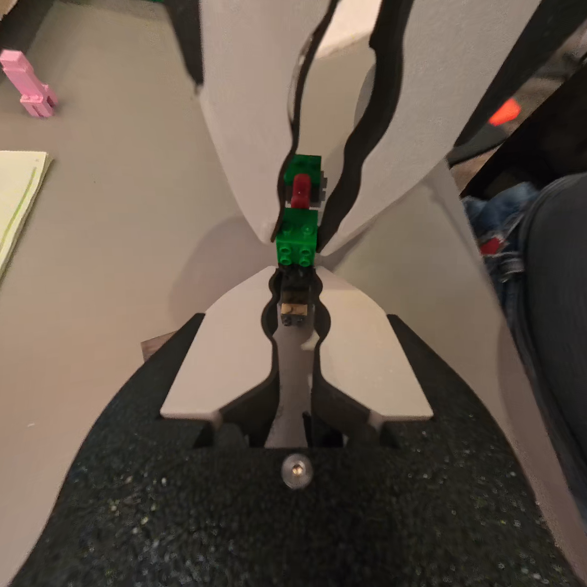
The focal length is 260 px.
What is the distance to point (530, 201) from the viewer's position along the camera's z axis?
0.876 ft

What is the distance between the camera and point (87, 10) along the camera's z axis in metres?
0.303

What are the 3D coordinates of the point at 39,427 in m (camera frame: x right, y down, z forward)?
(-0.140, 0.074, 0.147)

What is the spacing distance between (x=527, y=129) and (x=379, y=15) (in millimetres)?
568

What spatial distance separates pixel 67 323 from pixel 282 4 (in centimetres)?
20.1

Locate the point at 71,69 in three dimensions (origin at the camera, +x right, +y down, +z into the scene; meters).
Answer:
(-0.225, -0.227, 0.262)

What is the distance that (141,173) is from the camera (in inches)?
8.76

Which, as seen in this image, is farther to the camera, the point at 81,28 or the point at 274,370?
the point at 81,28

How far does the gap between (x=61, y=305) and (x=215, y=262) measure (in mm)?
102

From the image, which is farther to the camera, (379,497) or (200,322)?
(200,322)

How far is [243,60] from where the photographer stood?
0.189ft

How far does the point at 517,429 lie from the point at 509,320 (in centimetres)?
9.1

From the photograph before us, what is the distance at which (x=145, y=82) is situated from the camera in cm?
26.7

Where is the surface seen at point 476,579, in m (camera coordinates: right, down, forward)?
(0.027, 0.041, 0.039)

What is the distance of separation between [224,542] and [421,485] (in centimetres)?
3.5

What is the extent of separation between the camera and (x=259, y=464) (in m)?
0.051

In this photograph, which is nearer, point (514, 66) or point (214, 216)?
point (514, 66)

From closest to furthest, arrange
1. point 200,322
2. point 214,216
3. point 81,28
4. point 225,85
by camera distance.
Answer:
point 225,85, point 200,322, point 214,216, point 81,28

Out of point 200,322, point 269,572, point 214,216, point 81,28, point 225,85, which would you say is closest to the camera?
point 269,572

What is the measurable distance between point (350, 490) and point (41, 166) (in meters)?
0.298

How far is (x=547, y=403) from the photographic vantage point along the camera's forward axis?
0.201 meters

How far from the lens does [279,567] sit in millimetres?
40

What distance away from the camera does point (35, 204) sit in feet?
0.657
